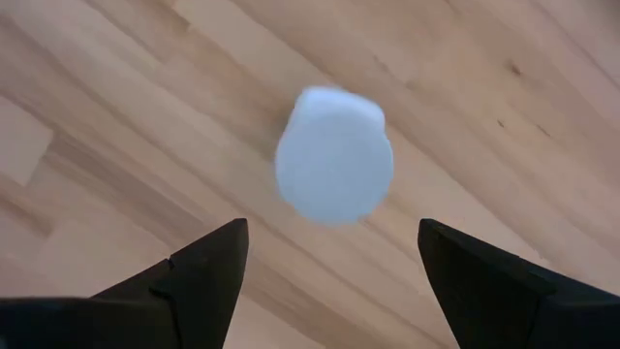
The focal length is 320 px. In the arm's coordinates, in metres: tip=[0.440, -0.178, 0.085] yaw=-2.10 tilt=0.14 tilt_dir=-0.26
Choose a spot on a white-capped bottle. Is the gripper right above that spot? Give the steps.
White-capped bottle: at (335, 155)
Spot straight below the gripper: (338, 227)
Error right in the picture ≈ -0.001 m
Error up in the picture ≈ 0.026 m
Picture right, in the arm's axes = (cos(yaw), sin(yaw)) = (cos(-2.10), sin(-2.10)) = (-0.505, -0.863)
Picture up, in the arm's axes = (-sin(yaw), cos(yaw)) = (0.863, -0.505)
Move = error right × picture right + error up × picture up = -0.001 × (-0.505, -0.863) + 0.026 × (0.863, -0.505) = (0.023, -0.012) m
Goal = tip + move = (0.440, -0.178) + (0.023, -0.012) = (0.463, -0.190) m
Length of the move = √(0.023² + (-0.012)²) = 0.026 m
Lined up (within 0.02 m)? 0.026 ≥ 0.02, so no
